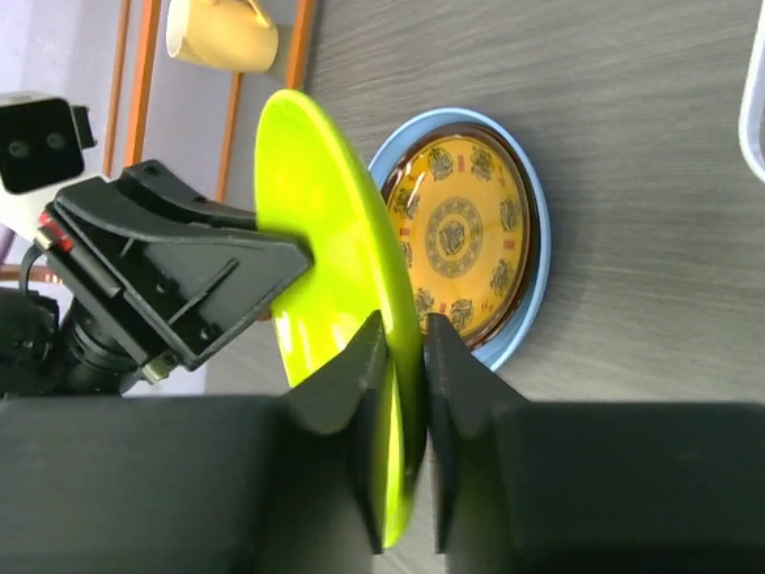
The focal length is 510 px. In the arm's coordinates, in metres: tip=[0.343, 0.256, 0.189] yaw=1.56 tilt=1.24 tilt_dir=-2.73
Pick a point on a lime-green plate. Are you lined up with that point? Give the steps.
Lime-green plate: pixel (318, 196)
Spot straight below the gripper: (667, 337)
Error right in the image ~ -0.056 m
Error up in the image ~ 0.051 m
Image right, in the arm's axes = (cos(yaw), sin(yaw)) = (cos(1.56), sin(1.56)) = (0.011, 1.000)
Image up, in the arm's axes = (-sin(yaw), cos(yaw)) = (-1.000, 0.011)
Move = error right * image right + error up * image up = -0.056 * (0.011, 1.000) + 0.051 * (-1.000, 0.011) = (-0.052, -0.055) m
New position = tip + move = (0.343, 0.256) + (-0.052, -0.055) = (0.291, 0.201) m
Length of the move = sqrt((-0.052)**2 + (-0.055)**2) = 0.076 m
Lined up (within 0.02 m)? 0.076 >= 0.02, so no
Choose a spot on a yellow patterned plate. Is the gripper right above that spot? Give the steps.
Yellow patterned plate: pixel (454, 194)
Spot straight below the gripper: (667, 337)
Error right in the image ~ -0.127 m
Error up in the image ~ 0.099 m
Image right, in the arm's axes = (cos(yaw), sin(yaw)) = (cos(1.56), sin(1.56)) = (0.011, 1.000)
Image up, in the arm's axes = (-sin(yaw), cos(yaw)) = (-1.000, 0.011)
Move = error right * image right + error up * image up = -0.127 * (0.011, 1.000) + 0.099 * (-1.000, 0.011) = (-0.100, -0.126) m
New position = tip + move = (0.343, 0.256) + (-0.100, -0.126) = (0.243, 0.130) m
Length of the move = sqrt((-0.100)**2 + (-0.126)**2) = 0.161 m
Lined up (within 0.02 m)? 0.161 >= 0.02, so no
